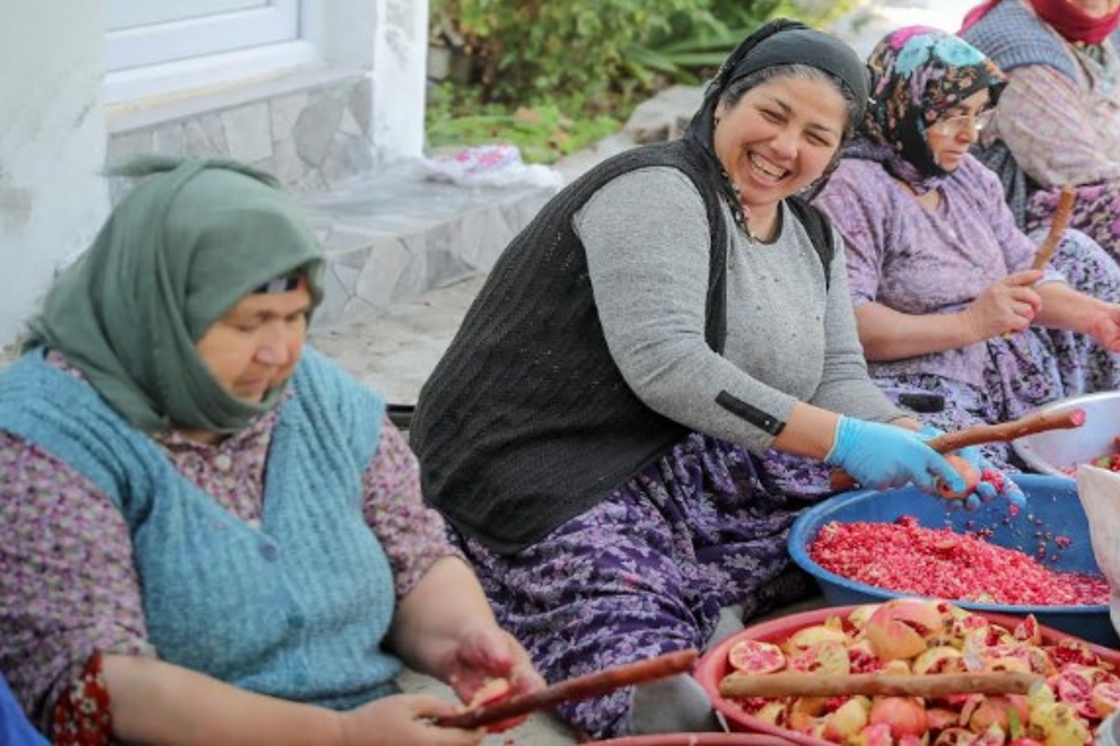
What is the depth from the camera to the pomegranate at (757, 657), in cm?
268.2
